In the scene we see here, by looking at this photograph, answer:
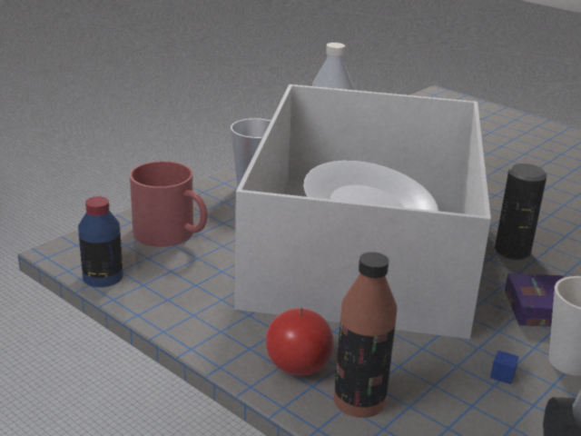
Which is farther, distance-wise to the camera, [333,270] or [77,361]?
[77,361]

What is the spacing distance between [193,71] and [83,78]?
0.514m

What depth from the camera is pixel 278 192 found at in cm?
131.4

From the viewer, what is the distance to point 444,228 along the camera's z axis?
0.972m

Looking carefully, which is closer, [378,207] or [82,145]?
[378,207]

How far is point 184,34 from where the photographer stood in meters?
4.523

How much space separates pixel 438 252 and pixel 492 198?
440 millimetres

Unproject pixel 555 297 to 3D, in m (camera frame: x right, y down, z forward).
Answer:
(0.307, 0.092, 0.962)

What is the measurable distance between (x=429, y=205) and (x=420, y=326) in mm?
221

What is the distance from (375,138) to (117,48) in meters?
3.148

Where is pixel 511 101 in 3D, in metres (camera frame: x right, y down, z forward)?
(1.006, -0.531, 3.781)

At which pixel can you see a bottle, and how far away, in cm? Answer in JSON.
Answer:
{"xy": [366, 340], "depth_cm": 85.2}

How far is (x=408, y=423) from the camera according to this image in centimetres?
89.6

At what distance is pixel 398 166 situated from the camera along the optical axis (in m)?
1.372

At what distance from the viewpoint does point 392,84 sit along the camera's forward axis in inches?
154.11

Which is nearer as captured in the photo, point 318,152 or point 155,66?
point 318,152

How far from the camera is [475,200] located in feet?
3.636

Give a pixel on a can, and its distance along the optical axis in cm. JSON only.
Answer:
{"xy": [520, 211], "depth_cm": 117.3}

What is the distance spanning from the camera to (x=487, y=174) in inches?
57.99
